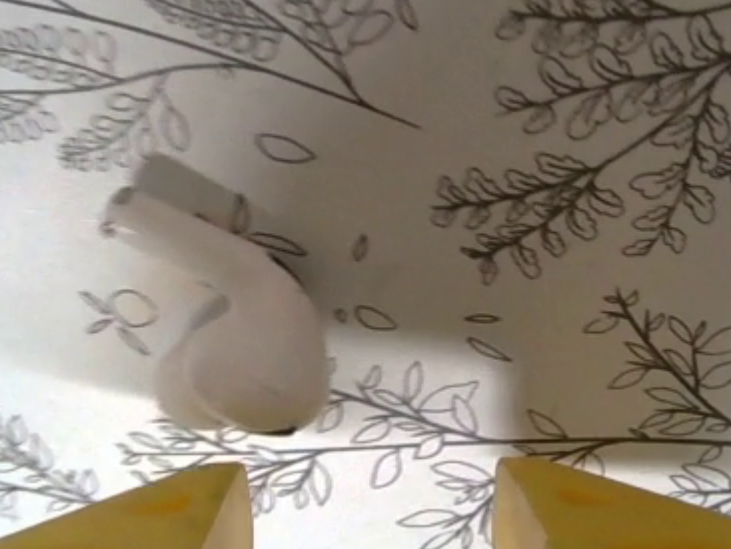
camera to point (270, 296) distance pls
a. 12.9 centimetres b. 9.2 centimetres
b. 9.2 centimetres
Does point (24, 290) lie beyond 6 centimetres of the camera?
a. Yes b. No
a. Yes
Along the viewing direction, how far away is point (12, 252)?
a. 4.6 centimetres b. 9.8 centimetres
b. 9.8 centimetres
